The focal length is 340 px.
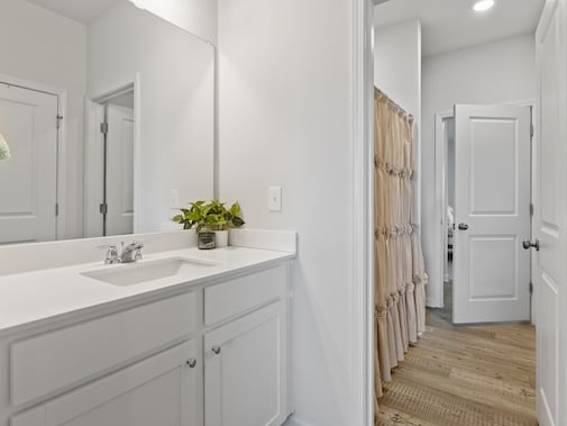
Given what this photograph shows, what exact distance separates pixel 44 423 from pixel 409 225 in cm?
252

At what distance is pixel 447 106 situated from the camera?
3.66 meters

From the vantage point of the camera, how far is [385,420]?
5.76 ft

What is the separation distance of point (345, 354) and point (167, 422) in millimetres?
779

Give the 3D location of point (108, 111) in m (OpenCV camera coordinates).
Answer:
(-0.77, -0.44, 1.45)

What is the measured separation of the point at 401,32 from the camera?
10.5 feet

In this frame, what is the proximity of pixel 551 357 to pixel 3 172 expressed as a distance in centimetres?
221

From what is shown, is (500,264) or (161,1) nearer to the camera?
(161,1)

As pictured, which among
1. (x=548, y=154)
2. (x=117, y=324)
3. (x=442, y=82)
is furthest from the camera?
(x=442, y=82)

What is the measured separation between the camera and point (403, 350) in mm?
2425

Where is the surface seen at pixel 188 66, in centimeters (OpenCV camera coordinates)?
(-51, -79, 178)

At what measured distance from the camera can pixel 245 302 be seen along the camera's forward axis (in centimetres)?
135

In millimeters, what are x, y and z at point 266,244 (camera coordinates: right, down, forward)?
(-88, 161, 1739)

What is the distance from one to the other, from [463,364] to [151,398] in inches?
84.8

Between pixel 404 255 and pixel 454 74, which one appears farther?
pixel 454 74

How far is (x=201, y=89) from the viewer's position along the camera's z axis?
6.09ft

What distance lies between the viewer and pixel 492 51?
344 cm

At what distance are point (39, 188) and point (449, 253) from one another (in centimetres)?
615

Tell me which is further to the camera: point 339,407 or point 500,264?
point 500,264

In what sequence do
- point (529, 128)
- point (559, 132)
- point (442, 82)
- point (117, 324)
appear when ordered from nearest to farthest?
point (117, 324) → point (559, 132) → point (529, 128) → point (442, 82)

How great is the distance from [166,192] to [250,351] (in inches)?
34.8

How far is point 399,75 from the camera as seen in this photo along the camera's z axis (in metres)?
3.24

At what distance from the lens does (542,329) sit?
1618mm
